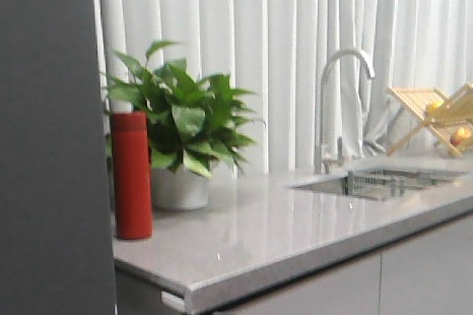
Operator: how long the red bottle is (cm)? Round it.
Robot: I'd guess 24 cm.
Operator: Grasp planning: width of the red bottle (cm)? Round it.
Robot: I'd estimate 7 cm.
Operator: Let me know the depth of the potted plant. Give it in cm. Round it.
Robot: About 104 cm.
